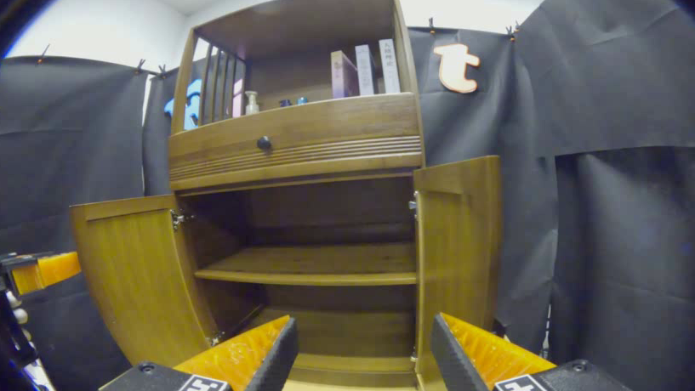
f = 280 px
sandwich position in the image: sandwich not visible
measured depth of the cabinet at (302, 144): 0.497 m
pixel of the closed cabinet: not in frame
